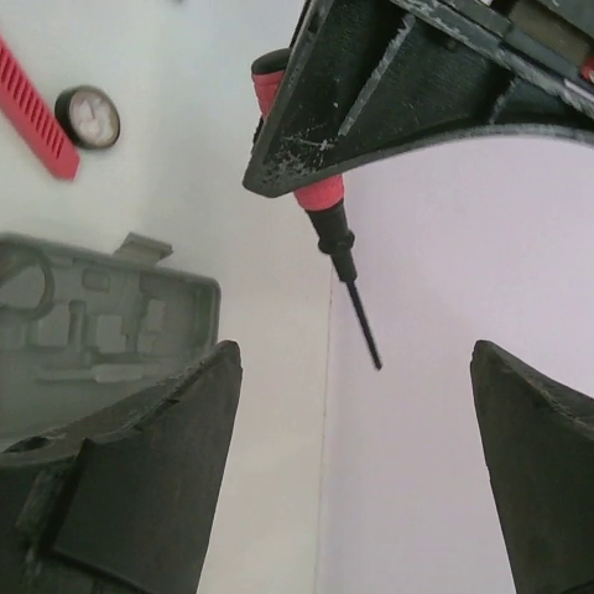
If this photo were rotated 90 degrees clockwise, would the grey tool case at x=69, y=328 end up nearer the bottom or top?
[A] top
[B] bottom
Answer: A
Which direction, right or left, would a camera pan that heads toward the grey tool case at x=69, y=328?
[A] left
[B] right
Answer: A
